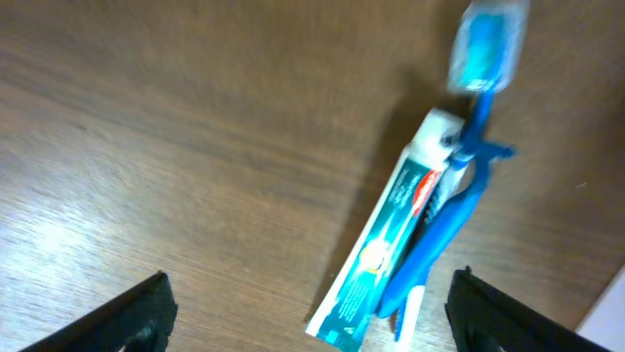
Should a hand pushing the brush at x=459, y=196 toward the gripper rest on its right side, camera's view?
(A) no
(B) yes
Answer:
B
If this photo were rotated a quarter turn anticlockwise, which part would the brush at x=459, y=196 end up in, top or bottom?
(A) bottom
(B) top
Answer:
B
